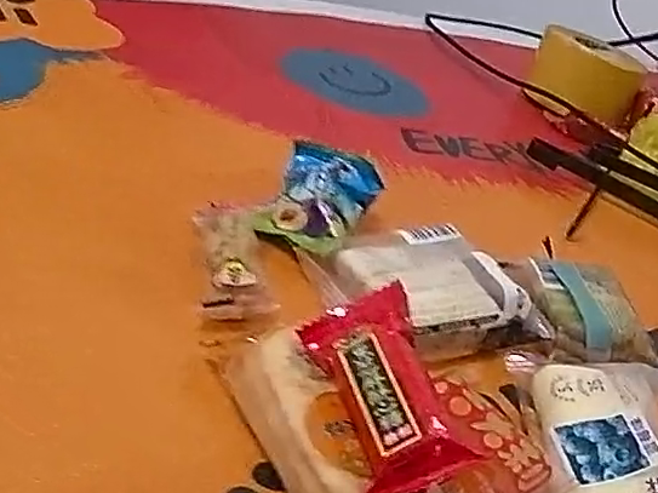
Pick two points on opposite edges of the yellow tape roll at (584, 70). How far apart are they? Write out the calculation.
Physical span: about 7.8 cm
Edge pixels: (535, 52), (635, 97)
Span in pixels = sqrt((635 - 535)^2 + (97 - 52)^2) = 110 px
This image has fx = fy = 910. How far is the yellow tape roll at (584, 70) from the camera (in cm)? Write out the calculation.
Distance from the camera = focal length * physical span / span in pixels = 910 * 7.8 / 110 = 64.5 cm
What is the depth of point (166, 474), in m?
0.259
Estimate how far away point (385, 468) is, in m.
0.241
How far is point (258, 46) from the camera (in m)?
0.543
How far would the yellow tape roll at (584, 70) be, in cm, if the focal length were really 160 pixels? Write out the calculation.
Distance from the camera = focal length * physical span / span in pixels = 160 * 7.8 / 110 = 11.3 cm
